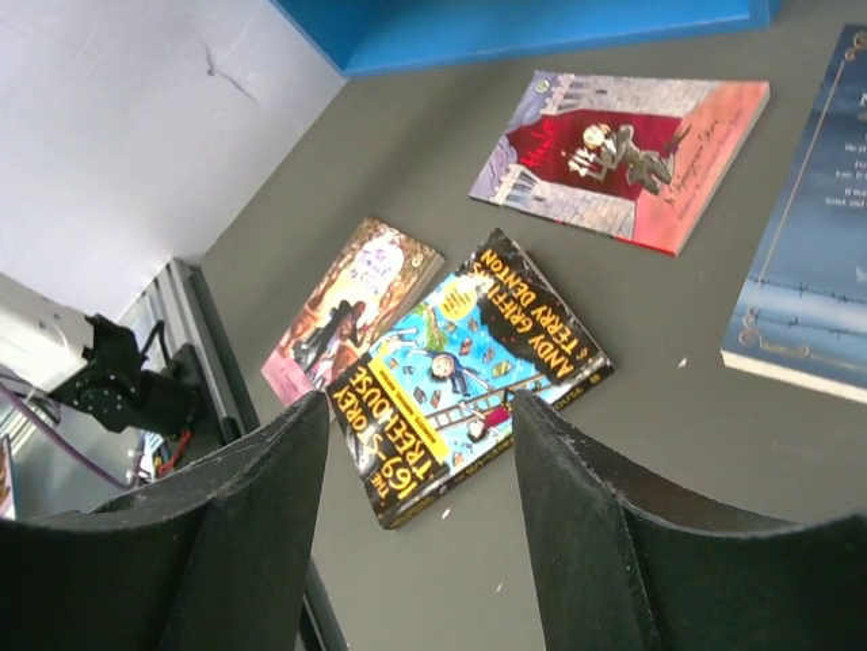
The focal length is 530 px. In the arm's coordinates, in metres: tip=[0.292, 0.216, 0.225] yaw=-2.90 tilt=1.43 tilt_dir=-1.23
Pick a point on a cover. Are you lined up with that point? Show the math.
Cover: at (618, 156)
Going straight down, the gripper lands at: (624, 521)
Gap right in the picture ≈ 0.046 m
Gap up in the picture ≈ 0.255 m
Picture right, in the arm's axes = (cos(yaw), sin(yaw)) = (cos(-2.90), sin(-2.90)) = (-0.971, -0.239)
Picture up, in the arm's axes = (-sin(yaw), cos(yaw)) = (0.239, -0.971)
Move = gap right · picture right + gap up · picture up = 0.046 · (-0.971, -0.239) + 0.255 · (0.239, -0.971) = (0.016, -0.259) m
New position = tip + move = (0.292, 0.216) + (0.016, -0.259) = (0.308, -0.043) m
Length of the move = √(0.016² + (-0.259)²) = 0.259 m
Lined up (within 0.02 m)? 0.259 ≥ 0.02, so no
